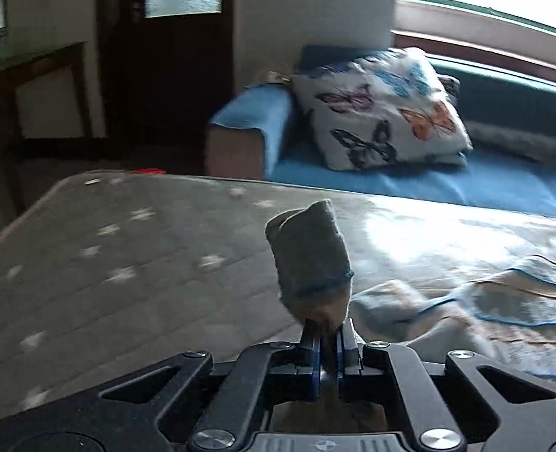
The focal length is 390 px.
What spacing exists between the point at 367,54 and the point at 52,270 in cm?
163.7

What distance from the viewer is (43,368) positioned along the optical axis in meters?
0.29

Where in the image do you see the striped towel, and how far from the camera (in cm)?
[529,316], 33.3 cm

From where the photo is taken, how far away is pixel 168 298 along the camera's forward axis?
37.1 cm

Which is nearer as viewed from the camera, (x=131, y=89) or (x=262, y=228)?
(x=262, y=228)

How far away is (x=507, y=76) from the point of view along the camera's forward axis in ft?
5.04

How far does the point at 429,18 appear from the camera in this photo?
6.610 feet

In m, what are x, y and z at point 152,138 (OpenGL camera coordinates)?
(-0.806, 0.550, -2.333)

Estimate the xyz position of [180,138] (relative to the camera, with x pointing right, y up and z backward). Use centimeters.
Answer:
(-60.1, 52.9, -228.9)

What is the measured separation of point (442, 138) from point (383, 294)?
1.22 meters

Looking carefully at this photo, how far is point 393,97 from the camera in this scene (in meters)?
1.40

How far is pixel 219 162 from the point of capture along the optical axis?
1.24 metres

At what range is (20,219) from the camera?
19.49 inches

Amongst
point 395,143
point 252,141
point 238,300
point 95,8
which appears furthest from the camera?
point 95,8

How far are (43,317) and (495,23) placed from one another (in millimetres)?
2615

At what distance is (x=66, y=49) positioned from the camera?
1.82 metres

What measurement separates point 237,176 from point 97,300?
3.019ft

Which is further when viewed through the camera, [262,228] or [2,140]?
[2,140]
